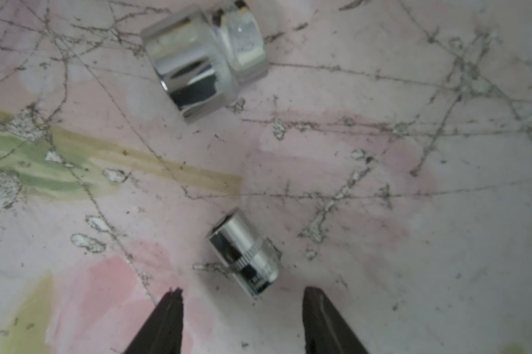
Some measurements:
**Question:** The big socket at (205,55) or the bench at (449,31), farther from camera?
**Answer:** The bench

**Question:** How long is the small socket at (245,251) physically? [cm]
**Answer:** Approx. 2.7 cm

